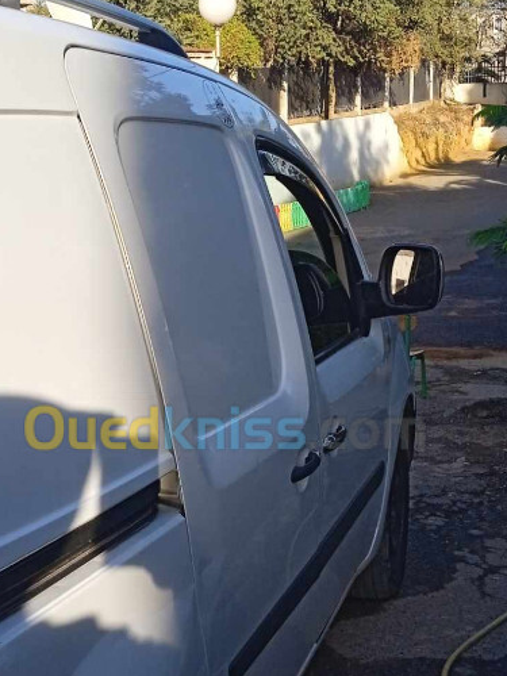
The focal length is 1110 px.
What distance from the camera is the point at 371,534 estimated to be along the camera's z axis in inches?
163

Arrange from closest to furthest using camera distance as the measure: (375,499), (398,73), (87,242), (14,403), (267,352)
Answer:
(14,403) < (87,242) < (267,352) < (375,499) < (398,73)

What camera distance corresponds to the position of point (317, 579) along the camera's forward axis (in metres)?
3.25

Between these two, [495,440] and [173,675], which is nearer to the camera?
[173,675]

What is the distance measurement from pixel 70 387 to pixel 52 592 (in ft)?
1.12

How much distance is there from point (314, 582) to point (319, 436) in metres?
0.43

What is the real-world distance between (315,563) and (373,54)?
27337 mm

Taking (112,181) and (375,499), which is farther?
(375,499)

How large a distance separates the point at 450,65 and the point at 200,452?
38931 mm

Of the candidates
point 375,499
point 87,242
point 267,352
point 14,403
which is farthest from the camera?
point 375,499

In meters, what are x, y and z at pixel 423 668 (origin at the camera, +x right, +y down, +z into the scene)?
(0.66, 1.27, 4.21)

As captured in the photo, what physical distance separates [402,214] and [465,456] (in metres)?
14.5

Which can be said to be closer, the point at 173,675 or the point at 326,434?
the point at 173,675

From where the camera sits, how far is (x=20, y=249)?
1755 millimetres

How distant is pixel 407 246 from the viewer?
12.7 feet

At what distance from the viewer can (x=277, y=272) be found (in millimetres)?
3088

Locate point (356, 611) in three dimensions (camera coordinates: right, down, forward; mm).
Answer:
(445, 1185, 4748)

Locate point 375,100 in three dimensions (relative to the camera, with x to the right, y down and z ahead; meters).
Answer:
(3.48, -6.76, 32.68)

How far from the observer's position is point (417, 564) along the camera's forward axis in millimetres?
5243

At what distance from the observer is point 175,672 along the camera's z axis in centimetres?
205

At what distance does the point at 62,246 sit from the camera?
1.87 m

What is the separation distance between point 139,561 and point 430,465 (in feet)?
16.1

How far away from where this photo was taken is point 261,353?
9.39 ft
